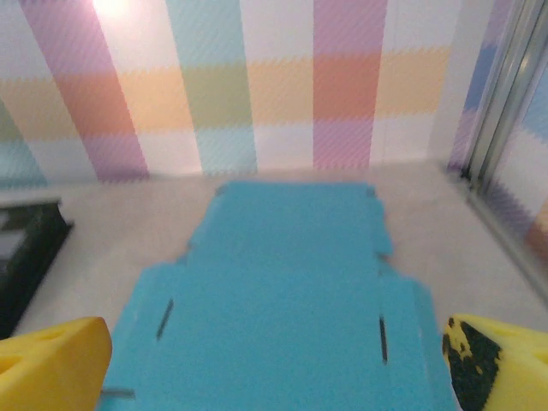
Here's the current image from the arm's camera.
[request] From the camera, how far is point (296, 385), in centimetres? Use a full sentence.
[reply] From where the picture was taken, point (296, 385) is about 26.0 centimetres away.
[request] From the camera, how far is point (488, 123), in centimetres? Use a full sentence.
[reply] From where the picture was taken, point (488, 123) is about 47.2 centimetres away.
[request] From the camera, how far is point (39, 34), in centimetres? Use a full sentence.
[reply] From where the picture was taken, point (39, 34) is about 41.9 centimetres away.
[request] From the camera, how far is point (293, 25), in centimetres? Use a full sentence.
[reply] From where the picture was taken, point (293, 25) is about 41.5 centimetres away.
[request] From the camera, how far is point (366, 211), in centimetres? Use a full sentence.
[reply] From where the picture was taken, point (366, 211) is about 42.8 centimetres away.
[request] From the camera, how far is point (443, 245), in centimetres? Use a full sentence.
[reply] From where the picture was taken, point (443, 245) is about 38.7 centimetres away.
